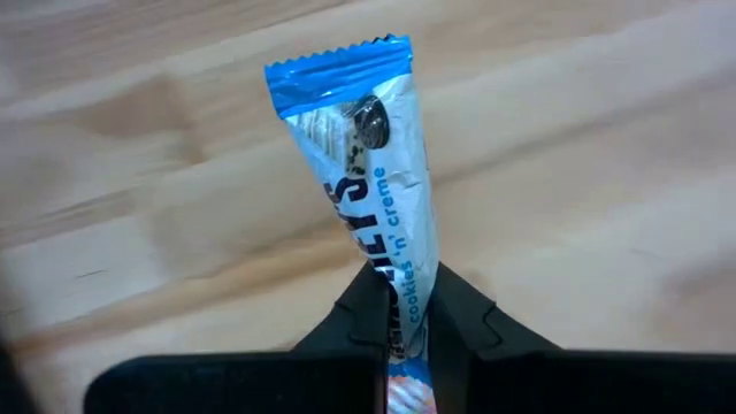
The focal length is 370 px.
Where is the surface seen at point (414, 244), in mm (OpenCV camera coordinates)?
(10, 8, 86)

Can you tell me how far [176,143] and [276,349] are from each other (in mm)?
100

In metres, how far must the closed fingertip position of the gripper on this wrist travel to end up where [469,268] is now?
0.08

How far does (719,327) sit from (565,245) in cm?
11.0

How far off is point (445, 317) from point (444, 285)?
0.01 meters

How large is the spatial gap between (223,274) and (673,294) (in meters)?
0.23

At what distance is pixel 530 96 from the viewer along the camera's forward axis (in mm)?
173

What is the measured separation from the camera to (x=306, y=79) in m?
0.07

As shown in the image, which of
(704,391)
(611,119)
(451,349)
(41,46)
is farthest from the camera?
(611,119)

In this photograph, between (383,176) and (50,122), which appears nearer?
(383,176)

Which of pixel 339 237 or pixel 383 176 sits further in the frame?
pixel 339 237

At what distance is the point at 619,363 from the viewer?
0.116ft

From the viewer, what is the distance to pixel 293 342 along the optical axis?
171 mm

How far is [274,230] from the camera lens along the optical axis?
163mm

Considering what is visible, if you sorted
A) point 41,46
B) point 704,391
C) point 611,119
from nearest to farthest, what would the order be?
1. point 704,391
2. point 41,46
3. point 611,119

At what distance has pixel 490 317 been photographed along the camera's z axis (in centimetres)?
7.0

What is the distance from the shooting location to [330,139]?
0.256 feet

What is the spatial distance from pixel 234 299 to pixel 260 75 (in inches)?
3.84

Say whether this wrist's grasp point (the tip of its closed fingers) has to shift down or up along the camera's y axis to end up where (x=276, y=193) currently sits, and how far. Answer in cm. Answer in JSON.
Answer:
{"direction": "up", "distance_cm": 2.6}

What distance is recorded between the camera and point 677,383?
0.04 meters

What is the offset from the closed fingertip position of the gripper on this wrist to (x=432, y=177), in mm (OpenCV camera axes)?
(18, -34, 62)

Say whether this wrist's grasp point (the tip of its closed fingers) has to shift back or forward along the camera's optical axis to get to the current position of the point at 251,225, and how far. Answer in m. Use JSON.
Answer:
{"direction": "forward", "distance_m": 0.052}

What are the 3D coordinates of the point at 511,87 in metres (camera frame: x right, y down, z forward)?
(0.065, -0.057, 0.171)

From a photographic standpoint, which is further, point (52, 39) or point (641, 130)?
point (641, 130)

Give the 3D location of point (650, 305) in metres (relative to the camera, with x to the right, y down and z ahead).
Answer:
(0.150, 0.051, 0.198)

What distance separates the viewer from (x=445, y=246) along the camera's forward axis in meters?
0.18

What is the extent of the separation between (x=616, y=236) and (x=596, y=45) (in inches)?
3.73
